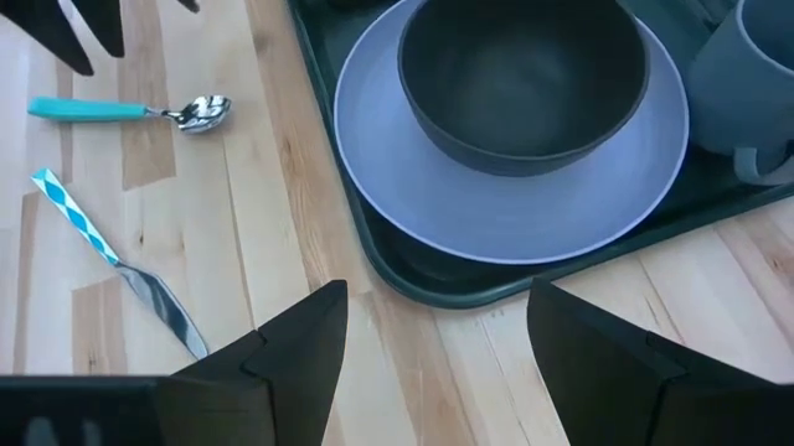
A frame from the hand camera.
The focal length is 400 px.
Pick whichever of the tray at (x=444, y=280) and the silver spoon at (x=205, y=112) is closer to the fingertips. Of the tray and the silver spoon at (x=205, y=112), the one closer to the gripper's fingertips is the tray.
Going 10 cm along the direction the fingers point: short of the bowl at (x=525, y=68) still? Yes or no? Yes
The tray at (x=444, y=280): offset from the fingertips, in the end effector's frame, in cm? Measured from the fingertips in the gripper's frame, the tray at (x=444, y=280) lies 2.0 cm right, 7.5 cm down and 14.8 cm forward.
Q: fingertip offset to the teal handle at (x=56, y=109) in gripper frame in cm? Using the gripper's own axes, the move from the fingertips to the teal handle at (x=56, y=109) is 31.4 cm left, 2.9 cm up and 26.9 cm forward.
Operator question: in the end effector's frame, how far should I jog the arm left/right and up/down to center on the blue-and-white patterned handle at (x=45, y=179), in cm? To center the blue-and-white patterned handle at (x=45, y=179) on the tool axis, the gripper moves 30.2 cm left and 2.3 cm down.
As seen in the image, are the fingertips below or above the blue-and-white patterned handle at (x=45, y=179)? In the image, the fingertips are below the blue-and-white patterned handle at (x=45, y=179).
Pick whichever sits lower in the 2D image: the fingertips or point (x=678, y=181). In the 2D image, the fingertips appear lower than point (x=678, y=181).
